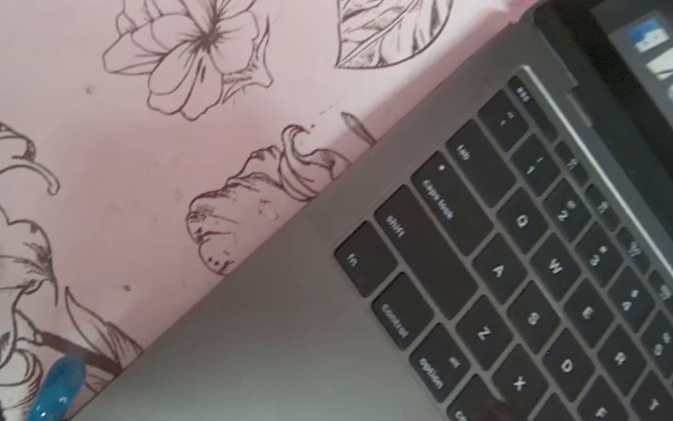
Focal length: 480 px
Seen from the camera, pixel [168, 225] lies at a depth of 0.14 m.
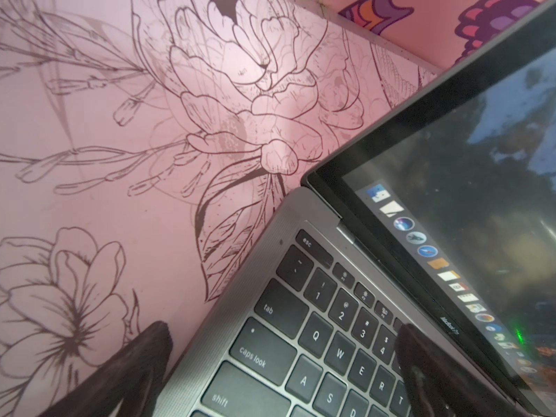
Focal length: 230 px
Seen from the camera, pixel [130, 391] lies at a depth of 0.07 m.
